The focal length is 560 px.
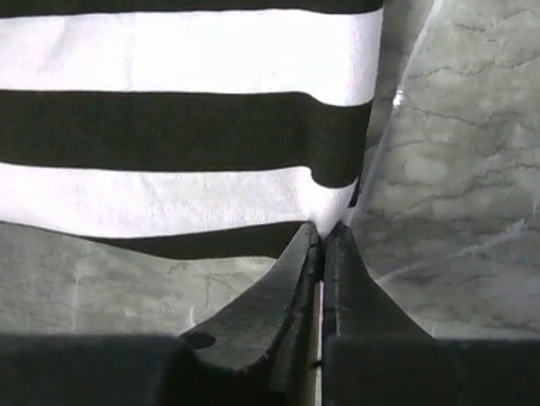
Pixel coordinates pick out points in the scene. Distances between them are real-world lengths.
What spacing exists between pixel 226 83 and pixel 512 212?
7.6 cm

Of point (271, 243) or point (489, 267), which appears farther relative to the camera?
point (271, 243)

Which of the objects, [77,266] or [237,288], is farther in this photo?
[77,266]

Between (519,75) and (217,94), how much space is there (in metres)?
0.072

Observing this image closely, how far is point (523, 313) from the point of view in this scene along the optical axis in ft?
0.448

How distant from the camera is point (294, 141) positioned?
0.453ft

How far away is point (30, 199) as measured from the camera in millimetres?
182

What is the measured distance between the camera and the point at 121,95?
153 millimetres

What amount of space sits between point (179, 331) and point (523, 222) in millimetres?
120

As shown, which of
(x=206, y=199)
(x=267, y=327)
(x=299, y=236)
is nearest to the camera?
(x=267, y=327)

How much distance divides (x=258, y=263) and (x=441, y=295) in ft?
0.177

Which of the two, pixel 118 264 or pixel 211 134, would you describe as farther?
pixel 118 264

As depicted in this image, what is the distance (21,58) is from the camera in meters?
0.162

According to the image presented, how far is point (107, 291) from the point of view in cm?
20.3

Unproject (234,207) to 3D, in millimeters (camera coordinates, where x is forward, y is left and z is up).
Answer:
(153, 9, -1)

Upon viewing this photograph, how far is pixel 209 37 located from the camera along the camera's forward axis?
13.5 centimetres

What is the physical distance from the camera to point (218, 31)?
0.133m

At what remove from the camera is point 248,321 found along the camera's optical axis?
86 millimetres

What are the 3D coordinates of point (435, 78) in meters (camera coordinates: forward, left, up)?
(0.121, -0.037, 0.028)

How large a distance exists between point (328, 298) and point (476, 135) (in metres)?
0.056

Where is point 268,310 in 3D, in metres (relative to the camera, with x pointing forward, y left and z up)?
(0.090, 0.000, -0.017)

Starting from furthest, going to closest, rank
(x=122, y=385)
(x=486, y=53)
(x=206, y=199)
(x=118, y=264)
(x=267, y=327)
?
1. (x=118, y=264)
2. (x=206, y=199)
3. (x=486, y=53)
4. (x=267, y=327)
5. (x=122, y=385)

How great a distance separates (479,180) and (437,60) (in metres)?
0.030
